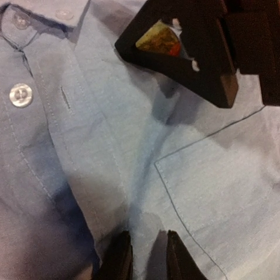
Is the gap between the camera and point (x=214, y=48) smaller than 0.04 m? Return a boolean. False
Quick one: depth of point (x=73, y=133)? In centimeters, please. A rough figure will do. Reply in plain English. The z-distance from the camera to point (x=73, y=133) is 9 cm.
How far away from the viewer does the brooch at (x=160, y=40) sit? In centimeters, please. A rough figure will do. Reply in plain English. The brooch at (x=160, y=40) lies at roughly 13 cm from the camera.
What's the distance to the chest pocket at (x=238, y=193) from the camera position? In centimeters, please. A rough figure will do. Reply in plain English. From the viewpoint of this photo, the chest pocket at (x=238, y=193) is 12 cm away.
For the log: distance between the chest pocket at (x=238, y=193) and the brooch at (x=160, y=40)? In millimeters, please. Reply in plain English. The vector from the chest pocket at (x=238, y=193) to the brooch at (x=160, y=40) has a length of 119 mm.
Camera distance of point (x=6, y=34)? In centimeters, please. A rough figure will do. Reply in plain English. Looking through the camera, point (x=6, y=34) is about 9 cm away.
